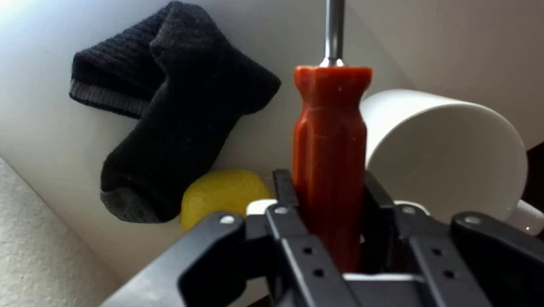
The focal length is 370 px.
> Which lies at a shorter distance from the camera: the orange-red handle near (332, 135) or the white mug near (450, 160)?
The orange-red handle sits closer.
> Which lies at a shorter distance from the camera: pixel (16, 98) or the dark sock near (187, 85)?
The dark sock near (187, 85) sits closer.
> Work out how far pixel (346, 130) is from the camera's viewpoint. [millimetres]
The depth is 139 mm.
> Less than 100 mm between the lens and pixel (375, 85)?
No
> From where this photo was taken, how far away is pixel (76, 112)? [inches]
It's about 11.9 in away.
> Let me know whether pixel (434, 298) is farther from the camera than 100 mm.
No
